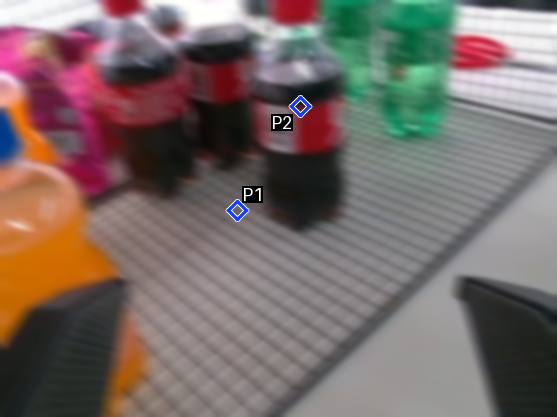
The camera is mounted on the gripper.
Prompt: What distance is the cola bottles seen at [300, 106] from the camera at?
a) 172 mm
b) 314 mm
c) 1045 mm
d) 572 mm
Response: b

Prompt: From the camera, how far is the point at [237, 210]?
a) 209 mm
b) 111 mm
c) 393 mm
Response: c

